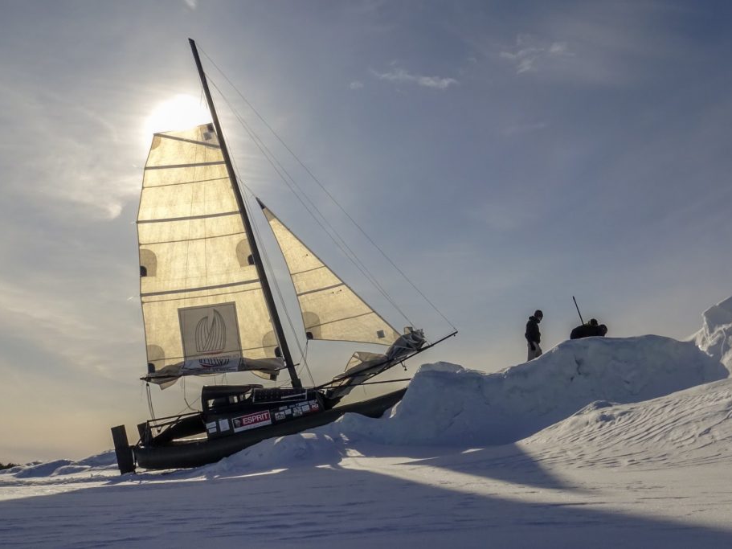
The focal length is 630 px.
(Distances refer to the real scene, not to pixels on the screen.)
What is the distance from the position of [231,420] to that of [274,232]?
24.0 ft

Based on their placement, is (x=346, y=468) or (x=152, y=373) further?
(x=152, y=373)

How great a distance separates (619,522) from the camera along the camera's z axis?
174 inches

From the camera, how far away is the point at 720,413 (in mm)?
9176

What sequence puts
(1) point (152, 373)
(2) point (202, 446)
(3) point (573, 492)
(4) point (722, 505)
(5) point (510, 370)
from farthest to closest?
(1) point (152, 373) → (2) point (202, 446) → (5) point (510, 370) → (3) point (573, 492) → (4) point (722, 505)

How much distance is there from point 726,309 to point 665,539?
51.5ft

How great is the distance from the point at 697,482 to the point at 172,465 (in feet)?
57.1

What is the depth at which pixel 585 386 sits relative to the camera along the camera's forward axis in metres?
15.5

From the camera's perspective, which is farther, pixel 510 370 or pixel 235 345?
pixel 235 345

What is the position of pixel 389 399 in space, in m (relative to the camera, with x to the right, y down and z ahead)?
(0.73, 3.92, 19.76)

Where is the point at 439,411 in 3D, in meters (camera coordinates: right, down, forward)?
(1.84, 3.46, 15.93)

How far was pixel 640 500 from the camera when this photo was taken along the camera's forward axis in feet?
17.9

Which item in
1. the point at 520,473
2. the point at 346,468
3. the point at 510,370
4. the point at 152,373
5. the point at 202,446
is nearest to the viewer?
the point at 520,473

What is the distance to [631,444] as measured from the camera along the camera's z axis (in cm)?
941

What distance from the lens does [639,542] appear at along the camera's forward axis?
12.3 feet

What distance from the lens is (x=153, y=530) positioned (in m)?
5.33

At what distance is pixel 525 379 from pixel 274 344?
11133 millimetres

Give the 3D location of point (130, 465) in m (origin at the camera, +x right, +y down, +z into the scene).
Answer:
(-7.89, 6.41, 21.24)

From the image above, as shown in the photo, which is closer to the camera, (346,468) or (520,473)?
(520,473)

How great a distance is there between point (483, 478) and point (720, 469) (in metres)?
2.76

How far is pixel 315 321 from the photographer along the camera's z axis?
22732 millimetres

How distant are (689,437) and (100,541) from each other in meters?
7.77

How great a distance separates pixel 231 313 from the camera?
24.3 m
